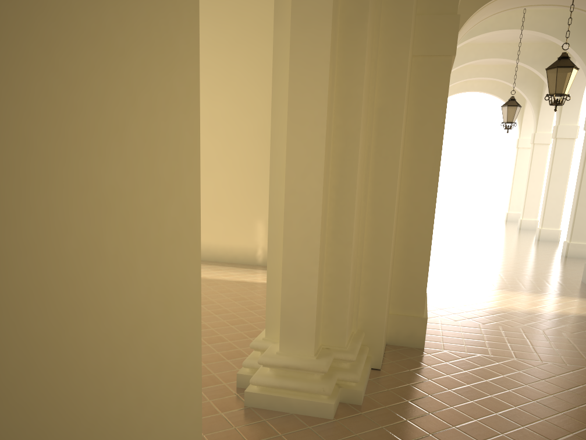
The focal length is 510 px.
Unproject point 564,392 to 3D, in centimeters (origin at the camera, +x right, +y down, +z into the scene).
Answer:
(297, 186, 534)

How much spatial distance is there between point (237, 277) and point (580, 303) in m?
6.62

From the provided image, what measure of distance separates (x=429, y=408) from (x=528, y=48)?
55.6ft

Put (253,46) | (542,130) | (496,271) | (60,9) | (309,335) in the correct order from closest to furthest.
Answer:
(60,9)
(309,335)
(253,46)
(496,271)
(542,130)

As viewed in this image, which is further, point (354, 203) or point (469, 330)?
point (469, 330)

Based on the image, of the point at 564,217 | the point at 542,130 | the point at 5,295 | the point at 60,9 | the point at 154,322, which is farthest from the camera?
the point at 564,217

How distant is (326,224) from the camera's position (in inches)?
194

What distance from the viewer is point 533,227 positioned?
73.1 feet

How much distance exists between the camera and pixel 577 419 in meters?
4.72

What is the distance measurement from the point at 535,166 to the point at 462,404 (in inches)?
771

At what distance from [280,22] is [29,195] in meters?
4.92

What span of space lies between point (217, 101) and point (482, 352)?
7937 mm

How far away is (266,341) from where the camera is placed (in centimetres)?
521

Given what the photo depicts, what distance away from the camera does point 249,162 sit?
11.7m

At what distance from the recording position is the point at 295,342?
4.82 m

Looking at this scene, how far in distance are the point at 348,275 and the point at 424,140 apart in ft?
7.59

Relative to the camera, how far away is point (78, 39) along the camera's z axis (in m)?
0.40

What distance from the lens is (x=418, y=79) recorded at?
6.38 metres

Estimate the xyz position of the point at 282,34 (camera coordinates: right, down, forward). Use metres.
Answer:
(-0.09, -1.66, 4.96)

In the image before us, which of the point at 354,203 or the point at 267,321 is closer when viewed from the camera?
the point at 354,203

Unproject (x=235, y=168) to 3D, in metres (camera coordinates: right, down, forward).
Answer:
(-1.28, -1.14, 11.77)

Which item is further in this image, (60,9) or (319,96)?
(319,96)

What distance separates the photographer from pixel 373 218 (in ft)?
18.5
